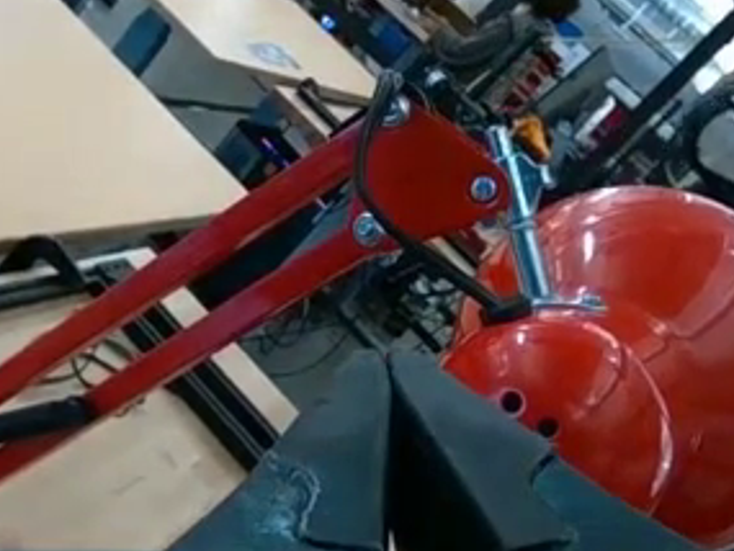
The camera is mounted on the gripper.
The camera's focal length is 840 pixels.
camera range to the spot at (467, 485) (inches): 2.8
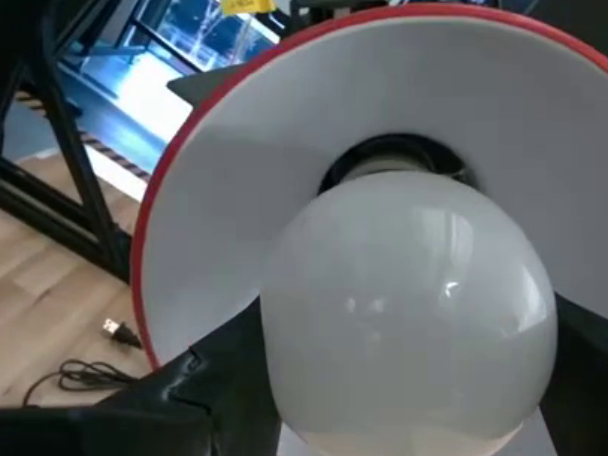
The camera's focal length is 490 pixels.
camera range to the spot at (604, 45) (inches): 110.3
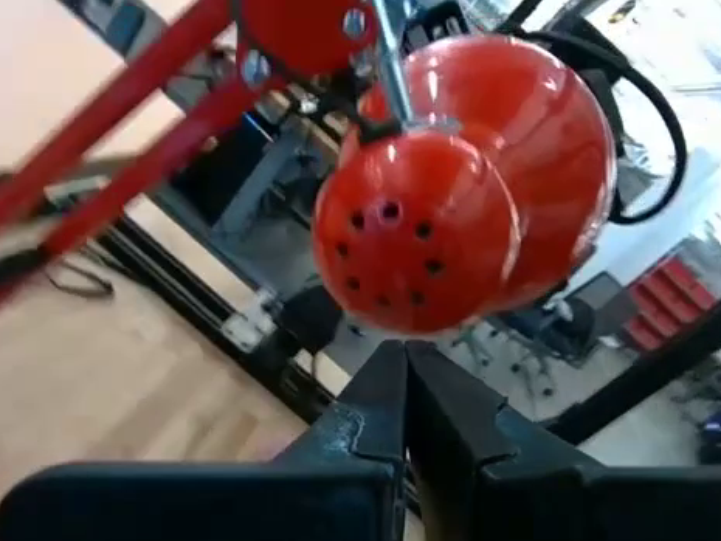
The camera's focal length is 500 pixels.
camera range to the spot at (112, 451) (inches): 20.2
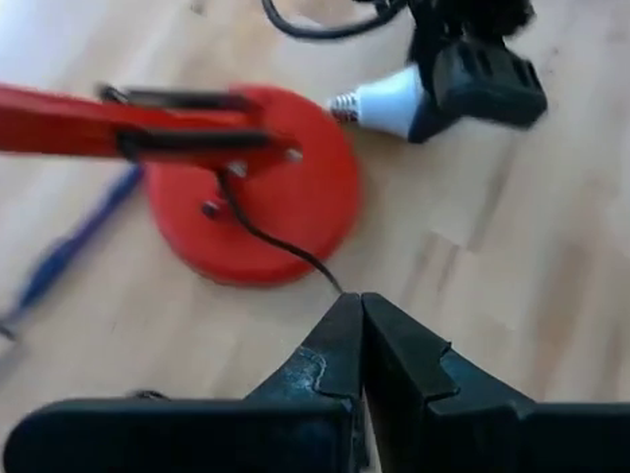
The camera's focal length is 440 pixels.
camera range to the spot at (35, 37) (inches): 13.3
